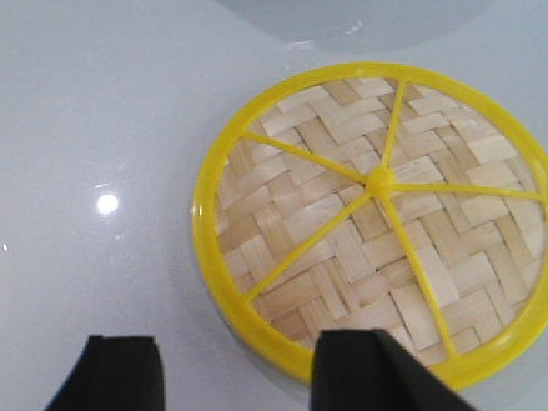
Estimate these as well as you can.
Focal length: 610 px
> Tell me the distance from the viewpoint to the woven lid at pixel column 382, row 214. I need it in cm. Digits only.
35.2
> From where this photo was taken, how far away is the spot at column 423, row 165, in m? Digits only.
0.371
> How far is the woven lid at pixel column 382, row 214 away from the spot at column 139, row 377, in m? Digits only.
0.272
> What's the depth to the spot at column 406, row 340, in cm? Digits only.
33.2
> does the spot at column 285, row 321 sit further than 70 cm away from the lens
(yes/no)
no
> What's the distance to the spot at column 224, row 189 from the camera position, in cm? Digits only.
38.2
